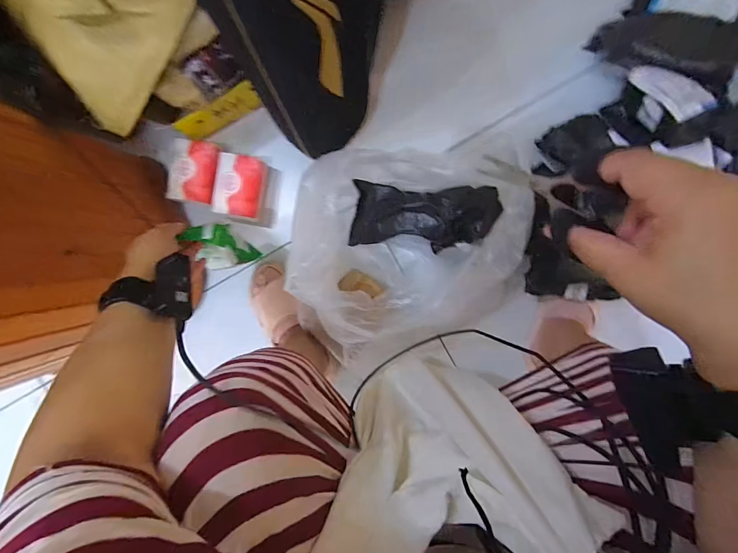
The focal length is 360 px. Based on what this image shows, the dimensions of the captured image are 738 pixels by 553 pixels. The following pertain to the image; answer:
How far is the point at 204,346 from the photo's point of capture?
751 mm

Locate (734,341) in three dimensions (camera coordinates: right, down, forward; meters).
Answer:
(0.205, 0.037, 0.197)

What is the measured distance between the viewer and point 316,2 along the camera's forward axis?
46.8cm

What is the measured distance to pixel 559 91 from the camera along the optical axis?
0.724 metres

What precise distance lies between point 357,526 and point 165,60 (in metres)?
0.671

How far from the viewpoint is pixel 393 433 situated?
0.448m

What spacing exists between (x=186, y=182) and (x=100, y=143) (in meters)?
0.139

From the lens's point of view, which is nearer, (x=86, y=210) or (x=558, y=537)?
(x=558, y=537)

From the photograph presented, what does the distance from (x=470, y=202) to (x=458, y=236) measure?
0.196 ft

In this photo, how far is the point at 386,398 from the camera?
0.523 metres

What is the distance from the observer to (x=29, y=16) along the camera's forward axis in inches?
20.47

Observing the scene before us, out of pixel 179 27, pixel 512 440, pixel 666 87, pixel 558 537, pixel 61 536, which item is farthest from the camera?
pixel 666 87

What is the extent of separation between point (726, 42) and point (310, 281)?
790 mm

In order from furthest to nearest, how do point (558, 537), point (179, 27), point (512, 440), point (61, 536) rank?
point (179, 27), point (512, 440), point (558, 537), point (61, 536)

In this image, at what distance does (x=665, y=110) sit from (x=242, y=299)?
2.791 ft

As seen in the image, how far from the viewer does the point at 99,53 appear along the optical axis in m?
0.521

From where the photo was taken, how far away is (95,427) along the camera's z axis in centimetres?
26.3

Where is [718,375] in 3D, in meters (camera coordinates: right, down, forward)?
(0.201, 0.057, 0.202)

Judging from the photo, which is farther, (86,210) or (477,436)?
(86,210)

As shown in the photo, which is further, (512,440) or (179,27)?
(179,27)

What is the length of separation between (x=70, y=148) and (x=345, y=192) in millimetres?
422

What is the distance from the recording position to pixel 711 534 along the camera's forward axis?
0.220 m

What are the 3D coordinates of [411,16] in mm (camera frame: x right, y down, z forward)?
(82, -498, 702)
